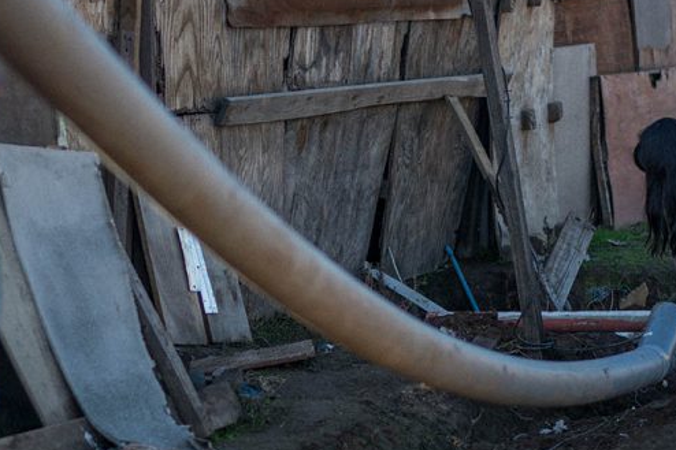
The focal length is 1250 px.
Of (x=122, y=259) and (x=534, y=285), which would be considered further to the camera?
(x=534, y=285)

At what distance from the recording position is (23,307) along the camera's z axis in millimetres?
4783

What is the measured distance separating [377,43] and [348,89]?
53 cm

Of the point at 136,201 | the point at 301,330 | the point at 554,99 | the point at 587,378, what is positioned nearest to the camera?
the point at 587,378

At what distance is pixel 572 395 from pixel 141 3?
2984 mm

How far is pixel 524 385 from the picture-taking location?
3.80m

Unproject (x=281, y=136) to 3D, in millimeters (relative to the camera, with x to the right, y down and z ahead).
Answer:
(-333, -522, 7297)

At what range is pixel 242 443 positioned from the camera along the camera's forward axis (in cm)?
504

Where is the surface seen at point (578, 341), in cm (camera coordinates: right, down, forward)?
(142, 69, 736)

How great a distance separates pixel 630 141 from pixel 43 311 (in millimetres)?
6394

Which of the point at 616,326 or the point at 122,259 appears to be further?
the point at 616,326

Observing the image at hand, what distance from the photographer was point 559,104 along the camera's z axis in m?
9.40

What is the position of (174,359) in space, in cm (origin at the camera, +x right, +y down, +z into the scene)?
(-67, 55, 516)

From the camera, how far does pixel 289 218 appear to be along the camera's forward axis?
7.47m

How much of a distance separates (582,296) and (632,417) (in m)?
2.48

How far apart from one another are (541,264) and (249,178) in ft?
8.36

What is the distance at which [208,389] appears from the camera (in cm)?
524

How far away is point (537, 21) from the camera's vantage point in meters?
9.19

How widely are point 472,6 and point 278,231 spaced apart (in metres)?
4.10

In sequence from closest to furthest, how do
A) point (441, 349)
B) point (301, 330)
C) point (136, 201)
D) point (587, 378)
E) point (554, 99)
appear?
point (441, 349) < point (587, 378) < point (136, 201) < point (301, 330) < point (554, 99)

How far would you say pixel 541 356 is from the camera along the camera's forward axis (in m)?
6.63

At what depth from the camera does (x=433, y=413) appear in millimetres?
5901

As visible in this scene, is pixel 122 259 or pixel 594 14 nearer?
pixel 122 259
